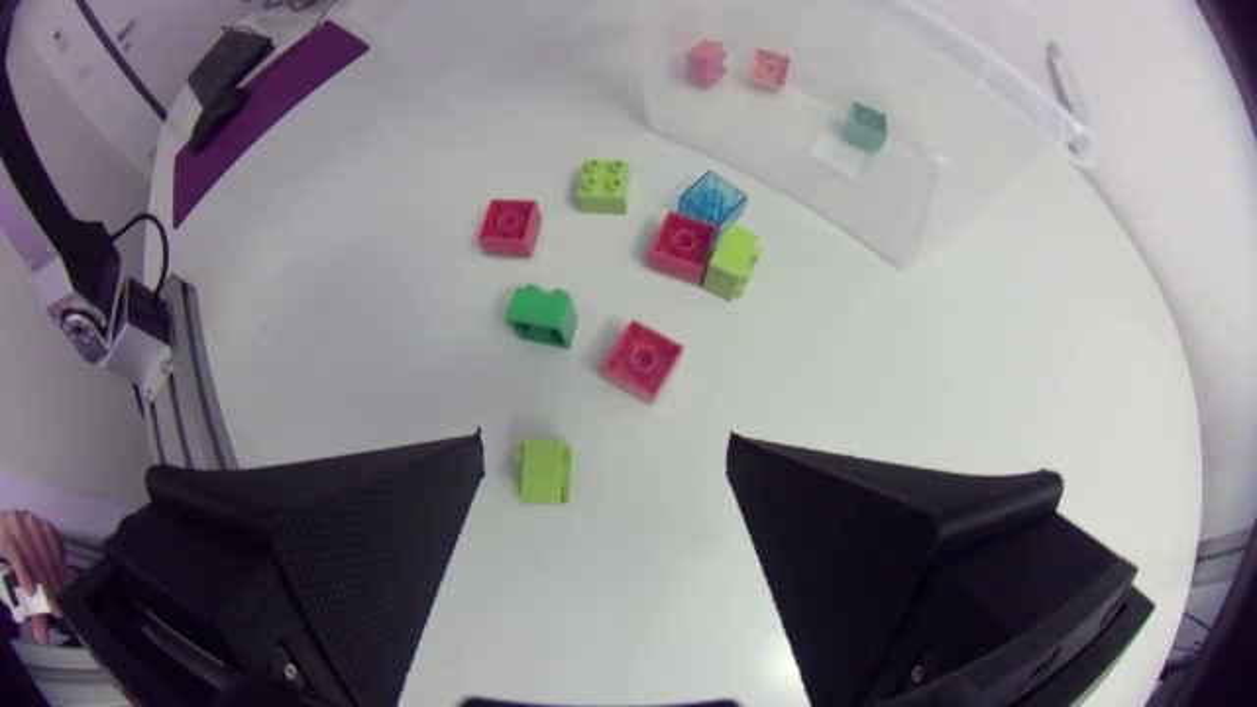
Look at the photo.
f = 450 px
**Question:** 0.5 inches wide hole, the lime brick at 546,472 pass or not
**Answer:** No

**Question:** Can you estimate how far the lime brick at 546,472 is from the green brick at 541,311? Measure in inches. Use a full sentence.
**Answer:** The distance of the green brick at 541,311 from the lime brick at 546,472 is about 3.3 inches.

**Question:** From the camera, how far is the red brick at 645,358? Measure in inches. Use a full sentence.
**Answer:** The range from the camera to the red brick at 645,358 is 9.3 inches.

**Question:** I'd like the distance from the camera to the lime brick at 546,472. Measure in inches. Use a full sentence.
**Answer:** The lime brick at 546,472 sits 8.0 inches from the camera.

